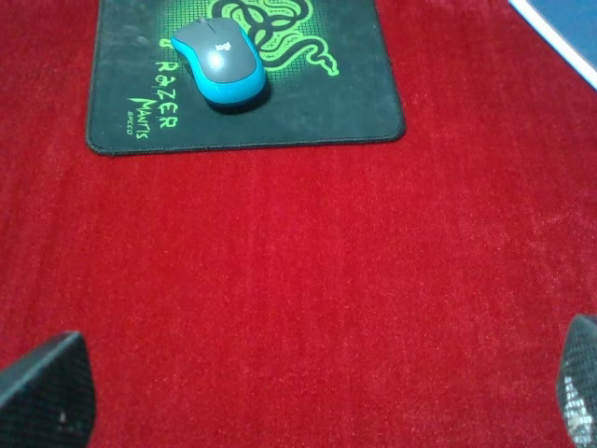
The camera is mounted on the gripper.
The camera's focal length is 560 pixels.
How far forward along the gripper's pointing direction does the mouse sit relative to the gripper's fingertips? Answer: 34.5 cm
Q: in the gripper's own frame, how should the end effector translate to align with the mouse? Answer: 6.4 cm left and 2.8 cm up
